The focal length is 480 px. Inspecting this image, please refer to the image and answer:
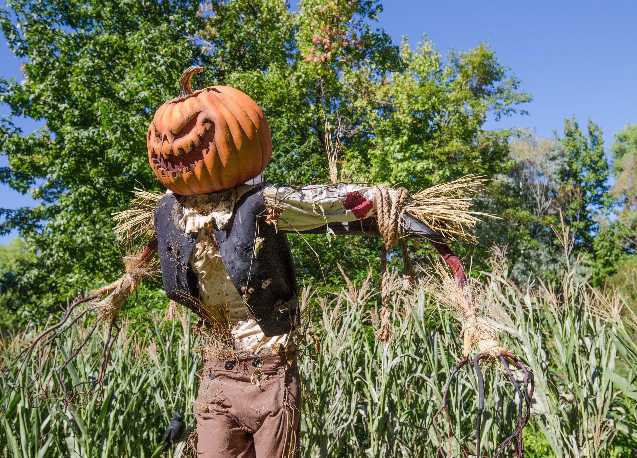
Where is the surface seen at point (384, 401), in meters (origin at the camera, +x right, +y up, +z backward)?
(0.33, -0.88, -2.45)

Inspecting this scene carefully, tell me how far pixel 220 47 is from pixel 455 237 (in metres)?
7.72

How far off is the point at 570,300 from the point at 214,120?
2275 mm

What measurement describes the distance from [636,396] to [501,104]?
995cm

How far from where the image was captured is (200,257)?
5.99ft

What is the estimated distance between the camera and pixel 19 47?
8.30 meters

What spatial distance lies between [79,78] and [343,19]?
4493 mm

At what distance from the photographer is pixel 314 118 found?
7.85 meters

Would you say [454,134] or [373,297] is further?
[454,134]

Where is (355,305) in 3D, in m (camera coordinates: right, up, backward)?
(0.21, -0.43, -2.70)

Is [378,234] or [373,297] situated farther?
[373,297]

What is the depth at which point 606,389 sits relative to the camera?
241 centimetres

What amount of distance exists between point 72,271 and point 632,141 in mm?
21923

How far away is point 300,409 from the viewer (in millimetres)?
1921

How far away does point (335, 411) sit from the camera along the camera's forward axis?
2.61 meters

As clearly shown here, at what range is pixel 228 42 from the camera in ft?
28.3

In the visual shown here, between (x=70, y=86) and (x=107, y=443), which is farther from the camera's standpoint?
(x=70, y=86)

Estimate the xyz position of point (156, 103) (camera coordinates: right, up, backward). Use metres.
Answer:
(-2.14, 1.66, -6.38)

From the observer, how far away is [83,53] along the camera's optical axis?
7875mm

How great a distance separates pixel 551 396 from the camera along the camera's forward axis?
2.42 meters

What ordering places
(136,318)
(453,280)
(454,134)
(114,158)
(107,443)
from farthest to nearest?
1. (454,134)
2. (114,158)
3. (136,318)
4. (107,443)
5. (453,280)

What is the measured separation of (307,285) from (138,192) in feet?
9.12

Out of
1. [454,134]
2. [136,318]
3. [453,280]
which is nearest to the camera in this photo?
[453,280]
